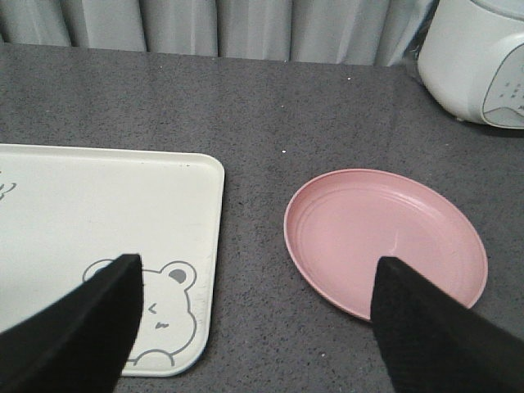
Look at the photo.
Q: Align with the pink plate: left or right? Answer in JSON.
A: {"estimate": "right"}
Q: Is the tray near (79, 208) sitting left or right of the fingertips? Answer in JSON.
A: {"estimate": "left"}
